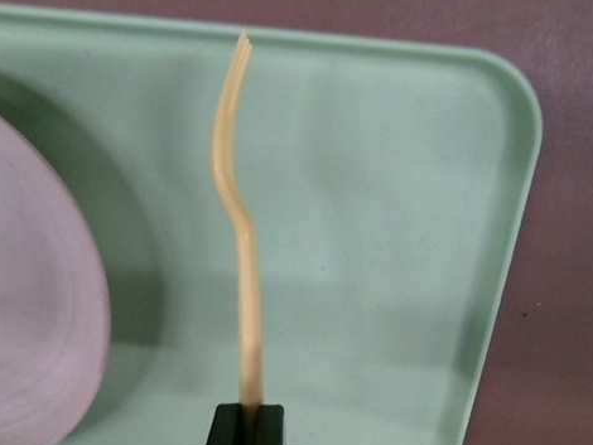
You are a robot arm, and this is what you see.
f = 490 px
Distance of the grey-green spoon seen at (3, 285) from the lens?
not visible
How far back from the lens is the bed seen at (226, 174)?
bed not found
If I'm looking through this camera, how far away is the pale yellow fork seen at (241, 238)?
16.9 cm
